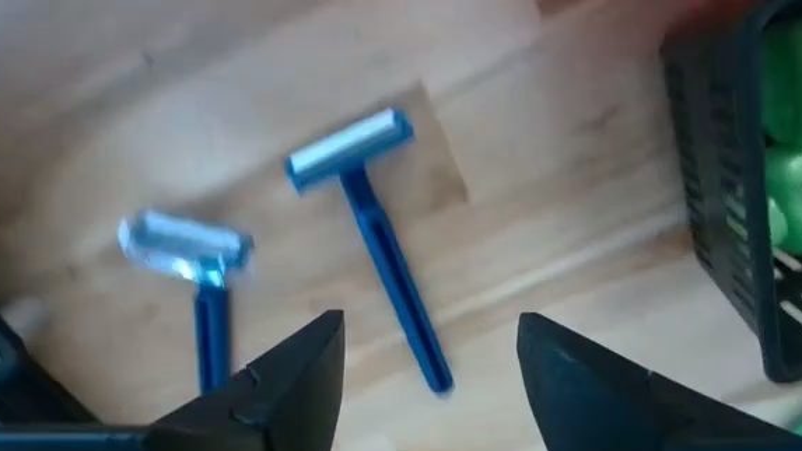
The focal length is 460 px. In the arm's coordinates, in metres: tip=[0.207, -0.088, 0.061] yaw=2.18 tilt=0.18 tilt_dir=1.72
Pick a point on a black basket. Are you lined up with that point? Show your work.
Black basket: pixel (721, 210)
Spot straight below the gripper: (386, 233)
Gap right in the image ≈ 0.100 m
Gap up in the image ≈ 0.016 m
Image right, in the arm's axes = (cos(yaw), sin(yaw)) = (cos(2.18), sin(2.18)) = (-0.572, 0.820)
Image up, in the arm's axes = (-sin(yaw), cos(yaw)) = (-0.820, -0.572)
Move = gap right × image right + gap up × image up = 0.100 × (-0.572, 0.820) + 0.016 × (-0.820, -0.572) = (-0.070, 0.073) m
Target = tip + move = (0.207, -0.088) + (-0.070, 0.073) = (0.137, -0.015) m
Length of the move = √((-0.070)² + 0.073²) = 0.101 m
Lined up (within 0.02 m)? 0.101 ≥ 0.02, so no
